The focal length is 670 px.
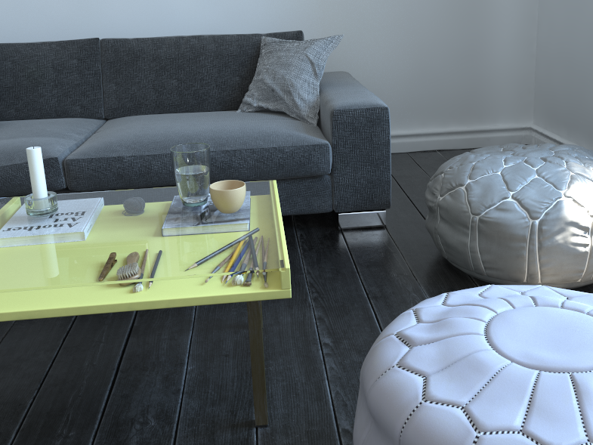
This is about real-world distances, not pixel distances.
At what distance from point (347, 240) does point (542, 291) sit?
125 centimetres

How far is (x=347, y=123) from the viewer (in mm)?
2421

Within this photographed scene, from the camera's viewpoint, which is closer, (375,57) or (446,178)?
(446,178)

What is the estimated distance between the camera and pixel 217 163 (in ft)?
7.87

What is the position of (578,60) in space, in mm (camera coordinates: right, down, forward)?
(1351, -772, 3089)

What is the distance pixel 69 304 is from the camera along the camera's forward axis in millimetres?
1296

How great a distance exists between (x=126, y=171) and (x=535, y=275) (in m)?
1.42

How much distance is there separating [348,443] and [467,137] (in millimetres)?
2555

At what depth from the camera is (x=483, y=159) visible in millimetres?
2084

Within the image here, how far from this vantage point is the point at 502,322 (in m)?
1.09

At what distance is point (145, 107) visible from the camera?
9.99 ft

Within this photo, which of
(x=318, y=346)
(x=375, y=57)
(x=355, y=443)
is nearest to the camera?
(x=355, y=443)

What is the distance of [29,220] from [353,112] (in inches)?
349

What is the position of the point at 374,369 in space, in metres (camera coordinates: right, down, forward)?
(0.12, 0.23, 1.08)

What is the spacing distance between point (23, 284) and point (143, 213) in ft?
6.80

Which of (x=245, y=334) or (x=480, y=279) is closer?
(x=245, y=334)

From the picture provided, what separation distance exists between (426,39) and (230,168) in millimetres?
1622

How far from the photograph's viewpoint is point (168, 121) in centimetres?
279

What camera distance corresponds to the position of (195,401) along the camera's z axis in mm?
1598

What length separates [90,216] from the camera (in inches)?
417

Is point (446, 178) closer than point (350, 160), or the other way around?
point (446, 178)

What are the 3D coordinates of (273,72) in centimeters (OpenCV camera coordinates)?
(-10, -65, 283)

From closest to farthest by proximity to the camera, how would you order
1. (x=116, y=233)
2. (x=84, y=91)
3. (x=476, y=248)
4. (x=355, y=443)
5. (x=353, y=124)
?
(x=355, y=443) → (x=476, y=248) → (x=353, y=124) → (x=84, y=91) → (x=116, y=233)
